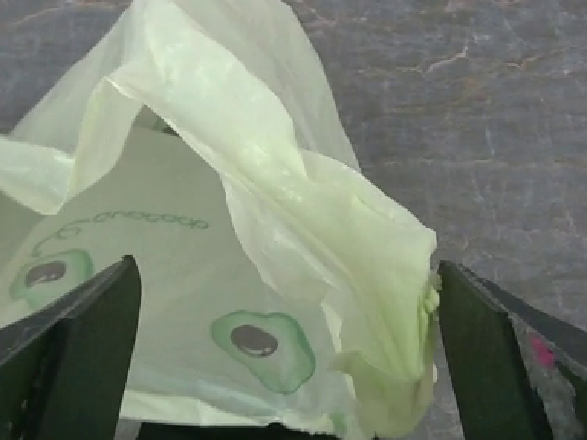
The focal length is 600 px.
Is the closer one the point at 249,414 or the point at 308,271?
the point at 308,271

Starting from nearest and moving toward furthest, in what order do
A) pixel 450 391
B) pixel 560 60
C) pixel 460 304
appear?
pixel 460 304 < pixel 450 391 < pixel 560 60

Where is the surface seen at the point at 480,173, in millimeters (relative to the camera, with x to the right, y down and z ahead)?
(142, -36, 450)

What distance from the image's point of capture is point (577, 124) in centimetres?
45.4

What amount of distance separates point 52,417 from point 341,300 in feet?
0.269

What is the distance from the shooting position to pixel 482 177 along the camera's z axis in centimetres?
44.9

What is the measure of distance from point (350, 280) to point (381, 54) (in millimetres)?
381

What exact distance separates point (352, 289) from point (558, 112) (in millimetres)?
370

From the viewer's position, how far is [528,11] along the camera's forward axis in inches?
19.57

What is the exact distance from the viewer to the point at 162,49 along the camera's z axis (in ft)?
0.572

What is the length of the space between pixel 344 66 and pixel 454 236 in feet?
0.567

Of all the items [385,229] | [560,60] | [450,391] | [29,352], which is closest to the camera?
[29,352]

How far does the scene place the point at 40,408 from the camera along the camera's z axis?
3.66 inches

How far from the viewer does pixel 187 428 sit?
40.3 centimetres

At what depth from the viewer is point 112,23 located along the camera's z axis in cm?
55.6

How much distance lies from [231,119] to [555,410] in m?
0.113

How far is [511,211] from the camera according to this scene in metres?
0.436

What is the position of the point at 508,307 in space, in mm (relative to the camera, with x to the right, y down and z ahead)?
(39, 16, 110)

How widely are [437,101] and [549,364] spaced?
0.416 metres

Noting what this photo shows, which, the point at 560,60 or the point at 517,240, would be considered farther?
the point at 560,60

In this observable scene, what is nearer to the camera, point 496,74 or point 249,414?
point 249,414

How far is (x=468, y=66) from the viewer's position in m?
0.486

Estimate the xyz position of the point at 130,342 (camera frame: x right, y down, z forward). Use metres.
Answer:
(-0.039, 0.029, 0.144)
